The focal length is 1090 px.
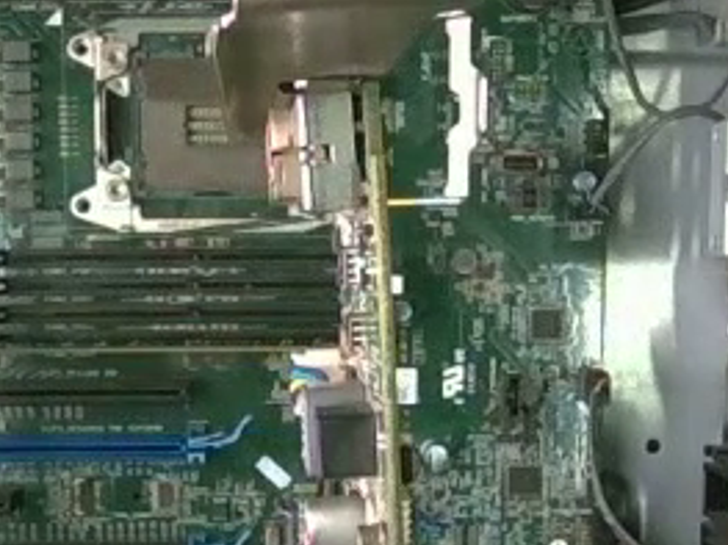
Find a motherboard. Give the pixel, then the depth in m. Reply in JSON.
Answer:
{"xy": [507, 349], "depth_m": 0.403}

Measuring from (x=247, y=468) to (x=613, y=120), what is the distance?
0.602 ft

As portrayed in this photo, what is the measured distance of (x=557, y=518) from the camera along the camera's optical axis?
40.6cm

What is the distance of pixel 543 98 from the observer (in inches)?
15.85

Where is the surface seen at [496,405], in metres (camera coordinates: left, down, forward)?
(-0.048, 0.049, 0.403)

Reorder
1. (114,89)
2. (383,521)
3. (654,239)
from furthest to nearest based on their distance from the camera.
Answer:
(654,239)
(114,89)
(383,521)

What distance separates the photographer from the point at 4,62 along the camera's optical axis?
379 mm

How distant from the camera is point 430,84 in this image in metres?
0.40

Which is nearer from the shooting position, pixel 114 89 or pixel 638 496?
pixel 114 89

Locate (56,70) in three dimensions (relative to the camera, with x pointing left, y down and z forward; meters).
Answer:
(0.109, -0.071, 0.386)

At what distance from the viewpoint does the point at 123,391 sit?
1.269 ft

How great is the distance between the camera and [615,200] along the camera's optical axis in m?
0.41

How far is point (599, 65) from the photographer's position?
40.5cm

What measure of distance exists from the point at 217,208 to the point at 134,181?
0.102 ft

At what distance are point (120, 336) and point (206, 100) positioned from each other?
0.09 meters

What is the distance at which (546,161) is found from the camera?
39.8 centimetres

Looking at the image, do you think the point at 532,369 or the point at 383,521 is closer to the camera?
the point at 383,521

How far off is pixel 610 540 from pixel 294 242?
16.2 centimetres
